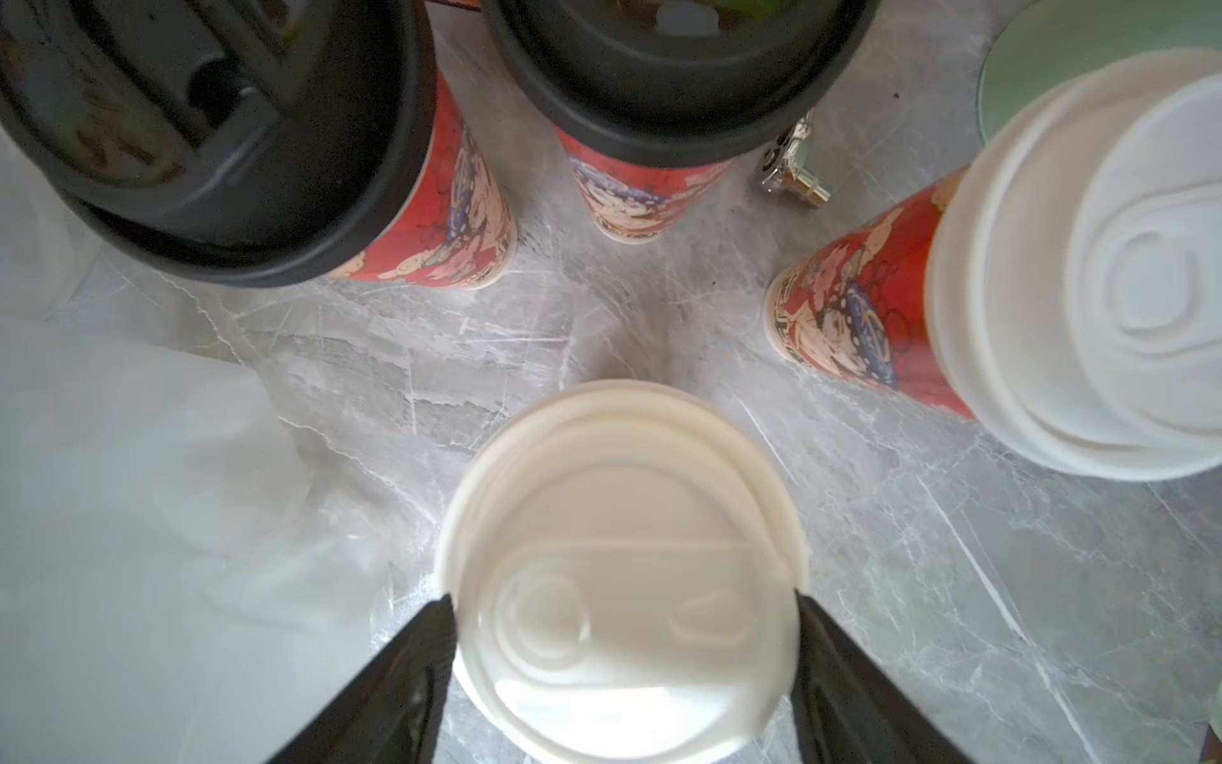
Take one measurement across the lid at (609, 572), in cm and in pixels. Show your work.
Physical size ≈ 8.3 cm
Edge pixels: (434, 572), (807, 572)
Size in pixels = 807 - 434 = 373 px
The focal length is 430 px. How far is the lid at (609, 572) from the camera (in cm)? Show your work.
Distance from the camera = focal length · physical size / size in pixels = 430 · 8.3 / 373 = 9.6 cm
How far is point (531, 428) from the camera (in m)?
0.099
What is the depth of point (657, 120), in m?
0.091
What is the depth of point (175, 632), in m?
0.280
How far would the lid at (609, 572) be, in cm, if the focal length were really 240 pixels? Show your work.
Distance from the camera = focal length · physical size / size in pixels = 240 · 8.3 / 373 = 5.3 cm
